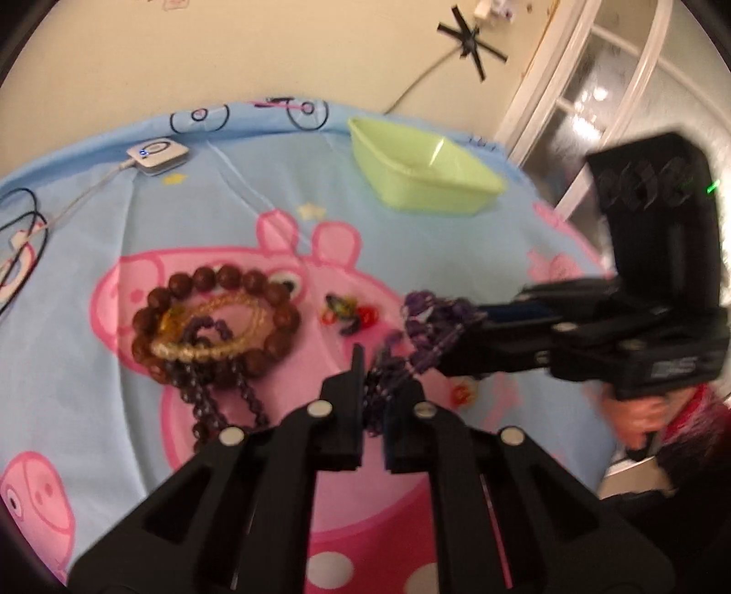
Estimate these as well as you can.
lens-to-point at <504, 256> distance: 297 millimeters
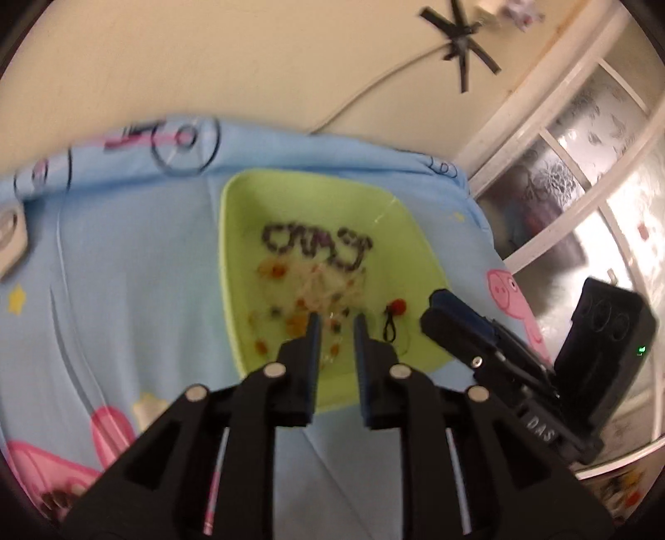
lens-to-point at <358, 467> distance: 144 millimeters
